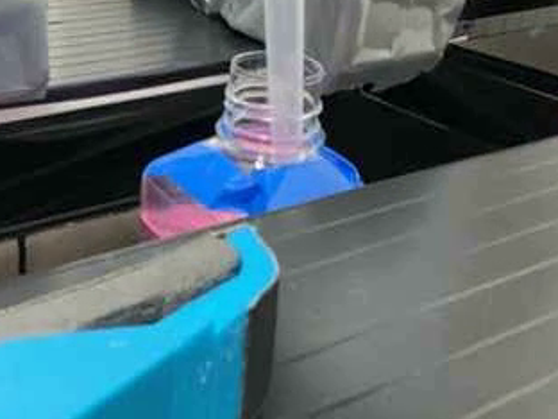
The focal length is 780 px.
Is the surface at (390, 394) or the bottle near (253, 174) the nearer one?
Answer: surface at (390, 394)
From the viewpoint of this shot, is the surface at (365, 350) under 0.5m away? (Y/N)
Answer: Y
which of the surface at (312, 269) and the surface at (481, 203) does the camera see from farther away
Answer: surface at (481, 203)
